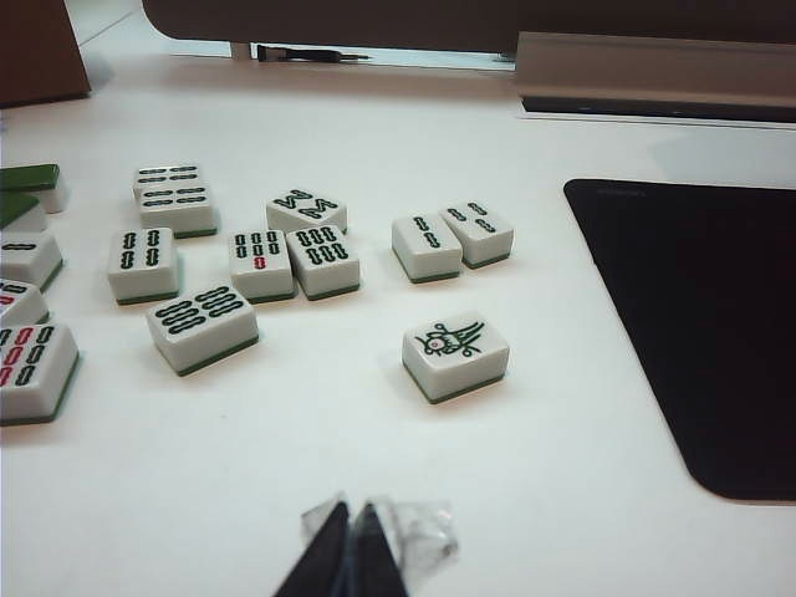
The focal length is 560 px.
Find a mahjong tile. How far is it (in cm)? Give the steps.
Position in the image: (455, 355)
Opposite edges: (408, 372), (501, 337)
Size in pixels = √((501 − 408)² + (372 − 337)²) = 99 px
True size ≈ 4.8 cm
Distance from the camera = focal length × true size ÷ size in pixels = 560 × 4.8 ÷ 99 = 27.2 cm
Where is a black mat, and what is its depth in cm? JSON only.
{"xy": [695, 325], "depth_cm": 31.9}
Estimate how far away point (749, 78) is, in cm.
65.3
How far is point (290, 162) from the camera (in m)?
0.467
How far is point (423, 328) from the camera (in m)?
0.277
